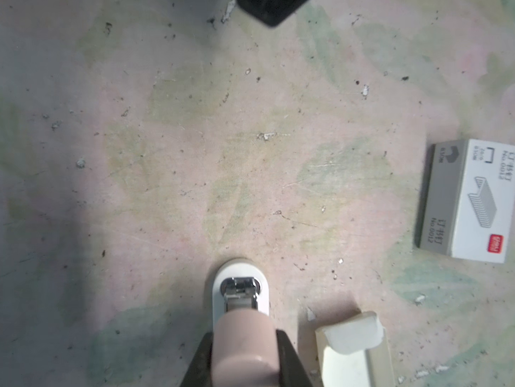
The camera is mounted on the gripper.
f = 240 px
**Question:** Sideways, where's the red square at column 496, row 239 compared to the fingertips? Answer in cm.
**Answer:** right: 12.7 centimetres

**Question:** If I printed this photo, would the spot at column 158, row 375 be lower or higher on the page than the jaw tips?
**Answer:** lower

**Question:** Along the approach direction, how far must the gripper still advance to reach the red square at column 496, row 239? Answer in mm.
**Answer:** 35 millimetres

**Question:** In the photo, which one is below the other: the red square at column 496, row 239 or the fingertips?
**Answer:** the fingertips

